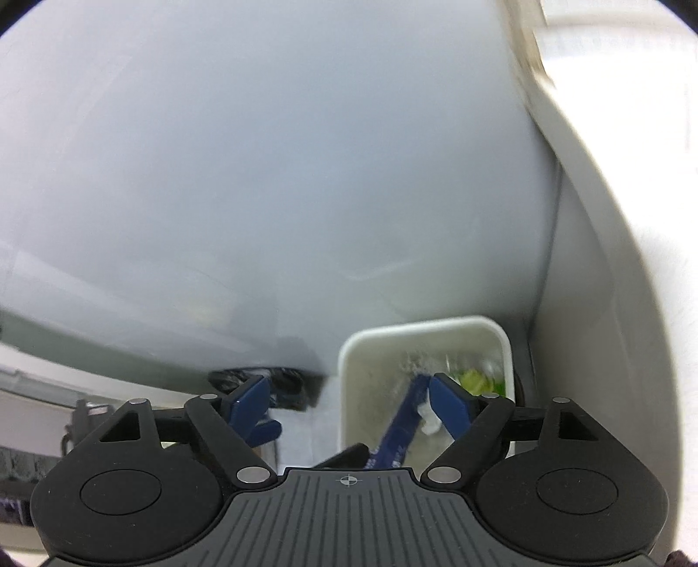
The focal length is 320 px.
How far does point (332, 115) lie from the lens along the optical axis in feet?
0.544

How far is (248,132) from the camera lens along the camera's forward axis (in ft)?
0.558

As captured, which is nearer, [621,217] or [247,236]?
[621,217]

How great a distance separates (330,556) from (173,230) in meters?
0.277

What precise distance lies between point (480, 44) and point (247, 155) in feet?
0.507

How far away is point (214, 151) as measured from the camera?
180 mm

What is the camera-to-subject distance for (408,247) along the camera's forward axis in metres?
0.300

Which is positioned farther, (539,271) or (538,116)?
(539,271)

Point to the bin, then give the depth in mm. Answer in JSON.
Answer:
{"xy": [419, 332], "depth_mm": 395}

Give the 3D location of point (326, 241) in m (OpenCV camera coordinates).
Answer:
(-0.021, -0.051, 0.287)

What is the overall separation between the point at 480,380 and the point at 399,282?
0.601 ft

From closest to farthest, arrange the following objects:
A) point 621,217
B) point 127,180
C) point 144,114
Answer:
point 621,217, point 144,114, point 127,180

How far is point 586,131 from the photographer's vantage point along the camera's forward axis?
0.097m

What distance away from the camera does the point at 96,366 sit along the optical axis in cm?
58.8

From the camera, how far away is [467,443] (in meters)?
0.066

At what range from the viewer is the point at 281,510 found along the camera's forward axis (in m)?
0.046

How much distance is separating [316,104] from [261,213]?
0.355 ft

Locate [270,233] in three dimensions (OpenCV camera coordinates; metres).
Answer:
(-0.069, -0.056, 0.269)
